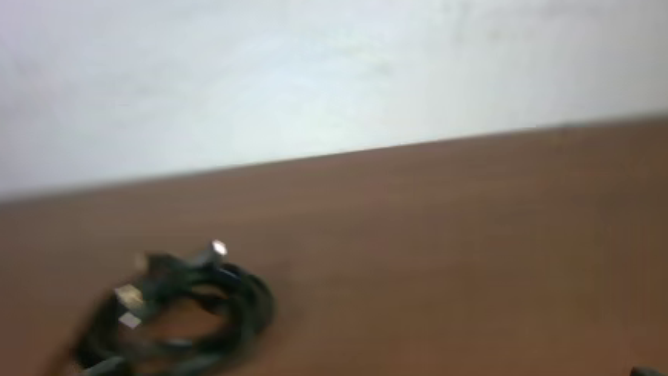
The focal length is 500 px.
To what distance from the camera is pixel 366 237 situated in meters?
0.462

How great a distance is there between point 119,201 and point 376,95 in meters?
0.365

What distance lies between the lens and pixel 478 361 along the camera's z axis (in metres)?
0.302

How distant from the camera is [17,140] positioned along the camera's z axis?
75.3 centimetres

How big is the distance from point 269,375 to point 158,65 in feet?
1.490

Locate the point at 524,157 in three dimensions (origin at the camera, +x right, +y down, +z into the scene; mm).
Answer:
(208, -34, 526)

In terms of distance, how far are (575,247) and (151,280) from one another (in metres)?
0.348

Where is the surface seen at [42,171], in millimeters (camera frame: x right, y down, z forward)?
(-423, -24, 771)

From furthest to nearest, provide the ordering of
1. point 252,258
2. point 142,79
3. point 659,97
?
point 142,79, point 659,97, point 252,258

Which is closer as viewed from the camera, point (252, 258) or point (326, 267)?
point (326, 267)

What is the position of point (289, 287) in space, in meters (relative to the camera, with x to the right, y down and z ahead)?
(-0.036, 0.084, 0.420)

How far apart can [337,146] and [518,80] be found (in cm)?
23.9

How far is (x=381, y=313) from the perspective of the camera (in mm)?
364

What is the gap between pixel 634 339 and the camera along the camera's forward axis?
284mm

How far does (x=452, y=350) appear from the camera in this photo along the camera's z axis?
1.032 ft

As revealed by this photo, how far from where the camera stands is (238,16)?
1.972 ft

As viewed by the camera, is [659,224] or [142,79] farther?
[142,79]

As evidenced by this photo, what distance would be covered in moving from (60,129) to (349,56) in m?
0.423

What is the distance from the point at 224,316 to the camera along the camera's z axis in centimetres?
40.1

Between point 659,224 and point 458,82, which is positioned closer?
point 659,224

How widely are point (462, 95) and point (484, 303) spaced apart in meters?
0.313

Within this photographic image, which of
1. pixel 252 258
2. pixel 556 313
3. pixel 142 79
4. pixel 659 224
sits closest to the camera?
pixel 556 313

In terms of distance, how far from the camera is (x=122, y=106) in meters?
0.692
